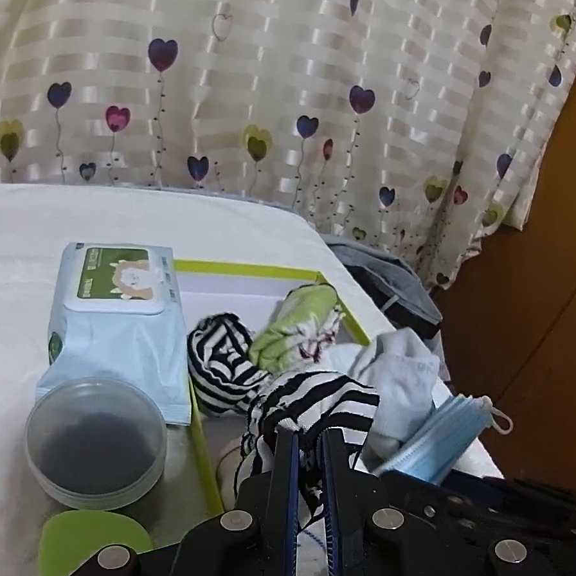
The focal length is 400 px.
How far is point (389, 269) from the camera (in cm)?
81.0
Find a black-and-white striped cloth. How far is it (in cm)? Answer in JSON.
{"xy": [225, 378], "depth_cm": 23.7}
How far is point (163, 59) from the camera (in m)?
0.535
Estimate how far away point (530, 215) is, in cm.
86.9
